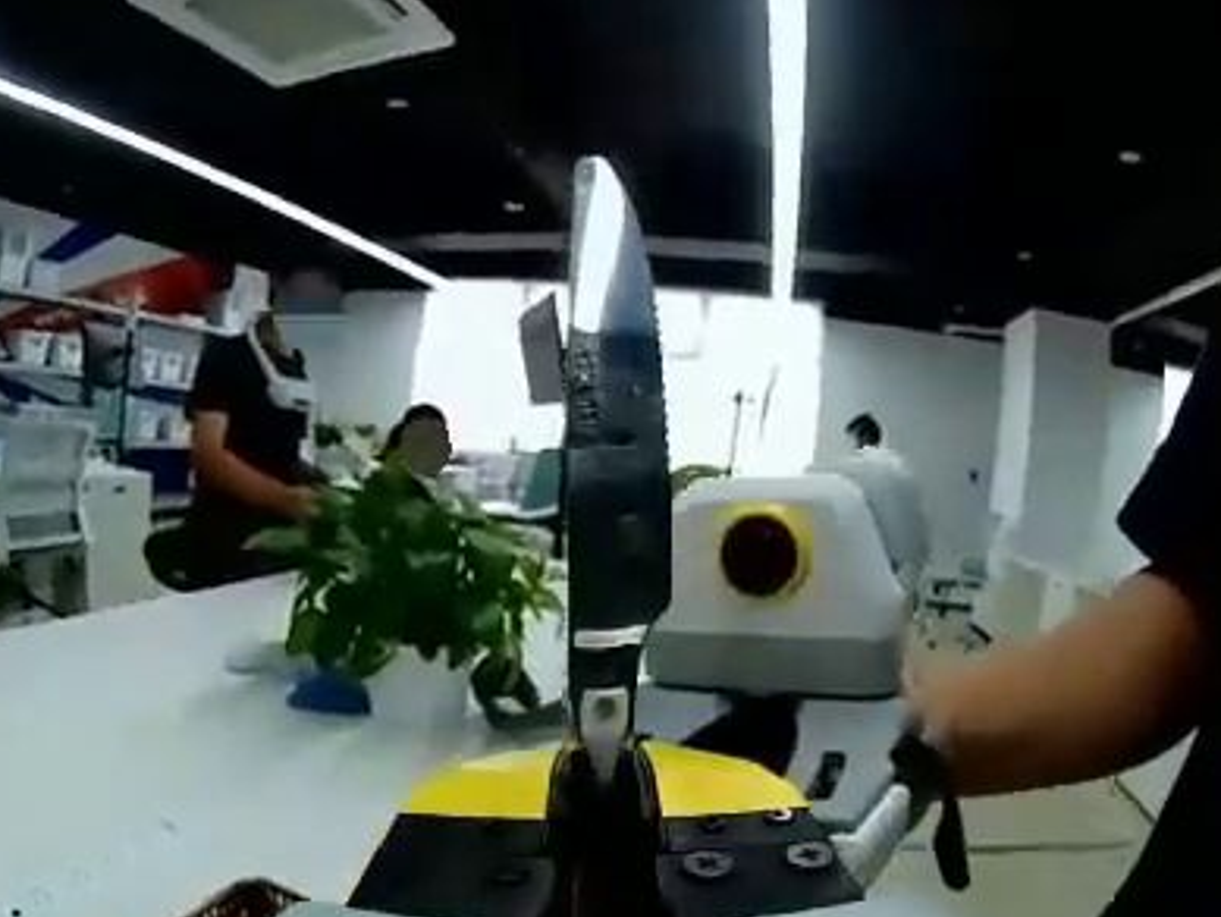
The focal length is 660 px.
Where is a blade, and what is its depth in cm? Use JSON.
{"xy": [619, 478], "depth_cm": 10.1}
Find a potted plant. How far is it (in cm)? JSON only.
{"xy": [419, 591], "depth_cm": 70.3}
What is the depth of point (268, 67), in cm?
209.9
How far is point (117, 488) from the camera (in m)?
2.447
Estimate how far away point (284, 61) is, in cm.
206.2
